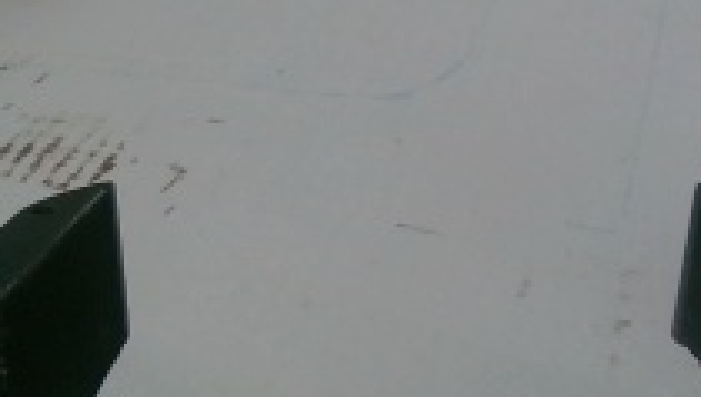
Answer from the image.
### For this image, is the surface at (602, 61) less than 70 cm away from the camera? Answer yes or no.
Yes

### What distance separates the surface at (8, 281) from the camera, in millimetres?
I'd estimate 71 mm.

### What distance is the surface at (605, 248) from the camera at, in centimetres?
Looks like 21.4 cm.

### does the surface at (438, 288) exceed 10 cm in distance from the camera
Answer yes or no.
Yes

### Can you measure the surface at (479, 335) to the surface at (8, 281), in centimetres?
That's roughly 14.9 cm.

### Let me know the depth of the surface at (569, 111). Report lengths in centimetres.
Approximately 26.1 cm.

